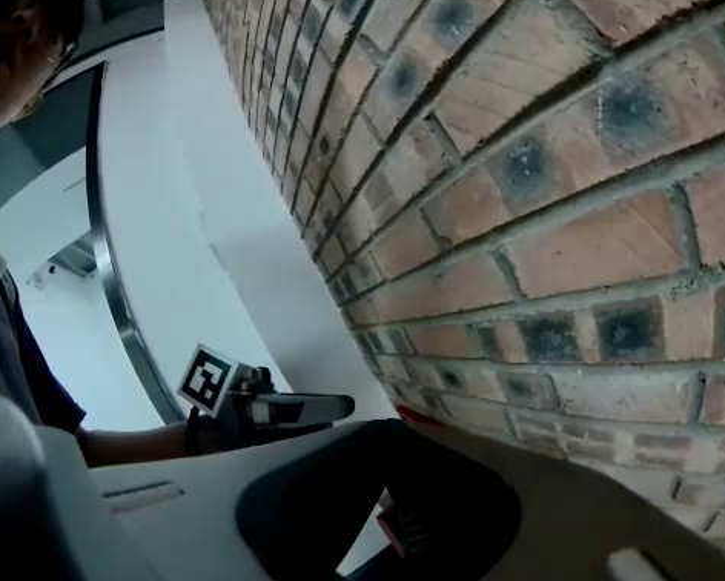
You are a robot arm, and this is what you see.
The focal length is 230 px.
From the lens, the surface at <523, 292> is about 0.16 m away.
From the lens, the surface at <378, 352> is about 0.46 m away.
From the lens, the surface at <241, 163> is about 0.53 m away.
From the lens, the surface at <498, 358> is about 0.20 m away.
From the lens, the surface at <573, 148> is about 0.09 m away.
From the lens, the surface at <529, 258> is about 0.14 m away.
